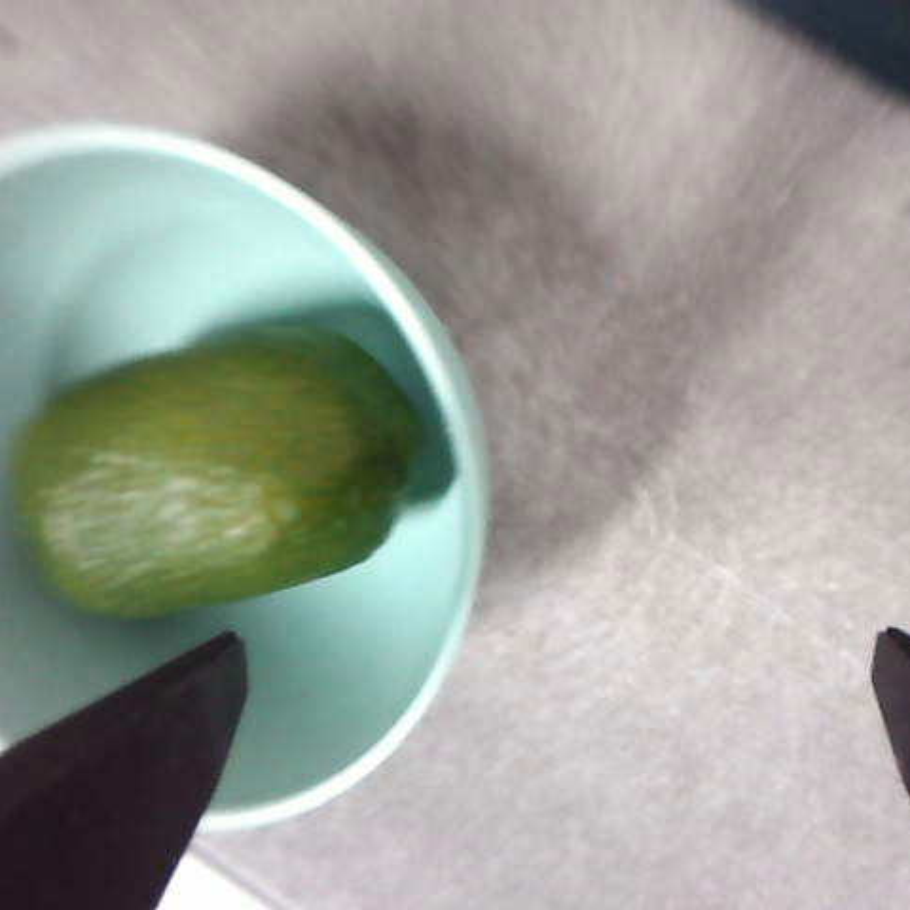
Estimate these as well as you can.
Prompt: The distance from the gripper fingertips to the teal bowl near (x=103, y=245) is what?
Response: Roughly 4.8 in

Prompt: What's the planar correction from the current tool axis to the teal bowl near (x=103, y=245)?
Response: Left by 3.5 in; up by 1.9 in

